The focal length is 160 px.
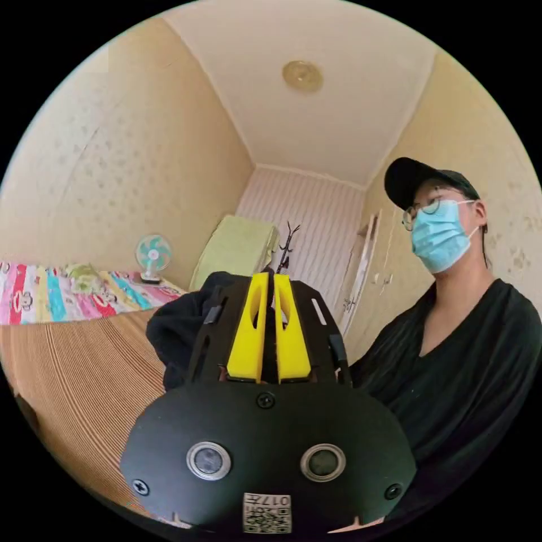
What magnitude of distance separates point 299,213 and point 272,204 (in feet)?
2.093

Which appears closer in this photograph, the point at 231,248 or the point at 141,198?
the point at 141,198

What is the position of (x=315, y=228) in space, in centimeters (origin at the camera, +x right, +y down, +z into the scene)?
(86.1, -96.9, 316.2)

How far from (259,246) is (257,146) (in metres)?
2.242

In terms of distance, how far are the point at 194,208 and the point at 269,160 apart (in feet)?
6.987

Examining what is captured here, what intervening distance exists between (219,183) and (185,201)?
85.1 centimetres

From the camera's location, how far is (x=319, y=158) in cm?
262.1

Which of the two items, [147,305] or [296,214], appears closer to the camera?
[147,305]

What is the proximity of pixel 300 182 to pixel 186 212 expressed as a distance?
2.511 metres

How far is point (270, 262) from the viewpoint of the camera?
9.950 feet

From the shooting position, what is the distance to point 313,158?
2.673 meters

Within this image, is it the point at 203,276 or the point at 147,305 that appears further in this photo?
the point at 203,276

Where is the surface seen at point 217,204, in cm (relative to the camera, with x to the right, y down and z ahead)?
(-107.7, -134.6, 274.4)

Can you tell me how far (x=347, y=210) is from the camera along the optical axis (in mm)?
3050

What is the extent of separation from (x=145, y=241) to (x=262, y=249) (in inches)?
73.69

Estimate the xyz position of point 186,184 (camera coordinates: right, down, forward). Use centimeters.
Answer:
(-131.5, -135.0, 193.4)

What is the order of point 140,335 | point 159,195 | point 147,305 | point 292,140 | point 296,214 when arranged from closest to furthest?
1. point 140,335
2. point 147,305
3. point 159,195
4. point 292,140
5. point 296,214

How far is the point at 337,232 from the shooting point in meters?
3.000

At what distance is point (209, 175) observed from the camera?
2.278 meters

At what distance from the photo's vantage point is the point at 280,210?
3291 mm

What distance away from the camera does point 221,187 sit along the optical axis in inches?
104.55

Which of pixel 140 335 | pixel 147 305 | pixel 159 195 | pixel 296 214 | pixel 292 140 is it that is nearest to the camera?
pixel 140 335

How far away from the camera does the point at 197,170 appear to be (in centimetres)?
200.1
